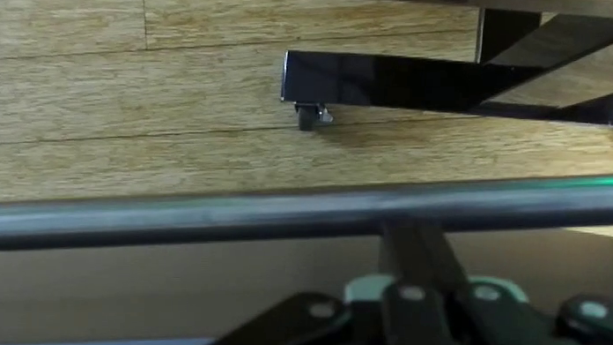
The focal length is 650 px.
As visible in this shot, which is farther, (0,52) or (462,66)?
(0,52)

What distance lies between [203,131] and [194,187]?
0.090 meters

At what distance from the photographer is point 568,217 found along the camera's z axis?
7.72 inches

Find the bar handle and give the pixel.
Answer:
(242,214)

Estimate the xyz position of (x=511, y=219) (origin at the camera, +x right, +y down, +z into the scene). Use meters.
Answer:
(0.062, 0.014, 0.197)

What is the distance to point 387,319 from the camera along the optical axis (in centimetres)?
11.4

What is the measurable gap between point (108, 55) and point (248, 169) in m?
0.292

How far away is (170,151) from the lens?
1.035 meters

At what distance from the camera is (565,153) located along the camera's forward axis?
40.11 inches

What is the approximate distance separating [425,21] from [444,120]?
0.515ft

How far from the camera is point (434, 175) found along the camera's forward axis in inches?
40.28

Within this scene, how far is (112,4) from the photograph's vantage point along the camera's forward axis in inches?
40.94

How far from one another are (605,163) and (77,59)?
2.789 feet

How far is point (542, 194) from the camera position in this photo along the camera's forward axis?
0.196 m

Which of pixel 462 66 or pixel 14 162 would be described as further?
pixel 14 162

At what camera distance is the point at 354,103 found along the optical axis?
0.911m

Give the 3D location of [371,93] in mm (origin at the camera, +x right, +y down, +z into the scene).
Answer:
(91, -110, 917)

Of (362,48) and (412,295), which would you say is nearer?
(412,295)
